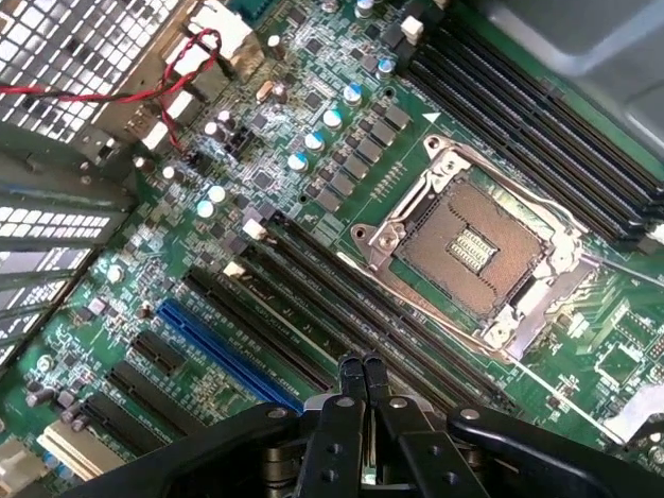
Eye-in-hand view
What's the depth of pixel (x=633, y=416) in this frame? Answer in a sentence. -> In this image, the depth of pixel (x=633, y=416) is roughly 14.7 cm.
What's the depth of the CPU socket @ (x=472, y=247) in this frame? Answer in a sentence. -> In this image, the depth of the CPU socket @ (x=472, y=247) is roughly 20.3 cm.
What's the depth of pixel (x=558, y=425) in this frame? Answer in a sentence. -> In this image, the depth of pixel (x=558, y=425) is roughly 20.3 cm.
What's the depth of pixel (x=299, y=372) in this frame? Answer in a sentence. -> In this image, the depth of pixel (x=299, y=372) is roughly 19.7 cm.
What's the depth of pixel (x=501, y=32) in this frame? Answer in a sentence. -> In this image, the depth of pixel (x=501, y=32) is roughly 20.2 cm.
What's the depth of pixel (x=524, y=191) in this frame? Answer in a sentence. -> In this image, the depth of pixel (x=524, y=191) is roughly 19.8 cm.
